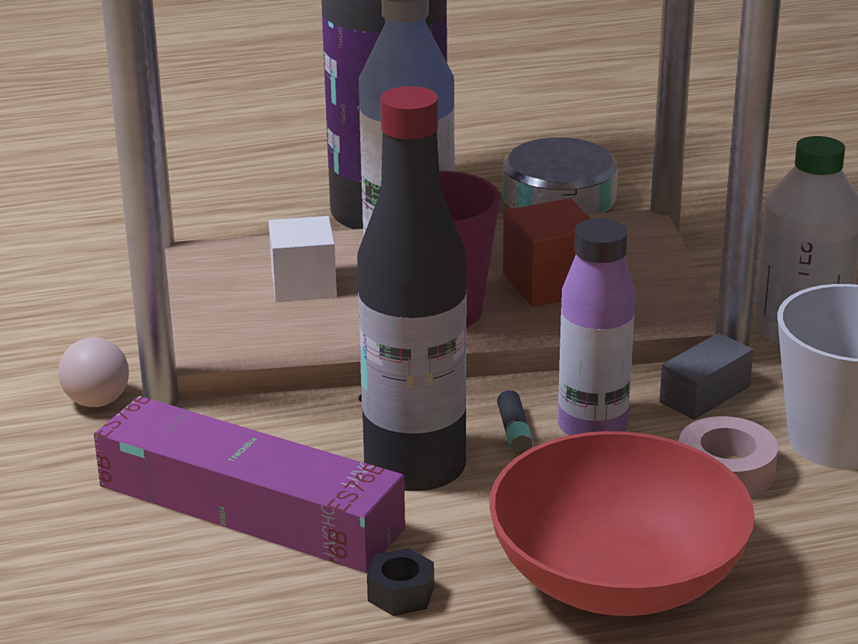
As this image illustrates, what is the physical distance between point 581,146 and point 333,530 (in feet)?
1.598

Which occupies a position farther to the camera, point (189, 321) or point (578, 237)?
point (189, 321)

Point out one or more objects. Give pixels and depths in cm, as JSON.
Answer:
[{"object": "block", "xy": [302, 258], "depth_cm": 118.0}]

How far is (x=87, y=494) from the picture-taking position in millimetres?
1039

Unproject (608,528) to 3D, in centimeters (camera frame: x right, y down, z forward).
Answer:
(9.9, 11.4, 99.9)

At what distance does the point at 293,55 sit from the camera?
1.612m

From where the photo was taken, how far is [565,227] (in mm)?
1174

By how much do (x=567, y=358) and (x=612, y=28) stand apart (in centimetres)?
67.2

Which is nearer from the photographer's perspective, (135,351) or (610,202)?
(135,351)

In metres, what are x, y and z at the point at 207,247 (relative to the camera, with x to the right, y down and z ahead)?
(-0.154, -0.052, 1.262)

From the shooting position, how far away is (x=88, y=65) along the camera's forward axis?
1.597m

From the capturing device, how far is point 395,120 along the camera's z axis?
940mm

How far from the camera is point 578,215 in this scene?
119.0cm

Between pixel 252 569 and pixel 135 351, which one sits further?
pixel 135 351

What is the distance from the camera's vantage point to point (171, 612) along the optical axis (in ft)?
3.108

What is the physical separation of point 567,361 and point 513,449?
0.199ft

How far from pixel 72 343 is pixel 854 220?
50.8cm

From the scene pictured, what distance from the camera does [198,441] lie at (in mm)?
1018
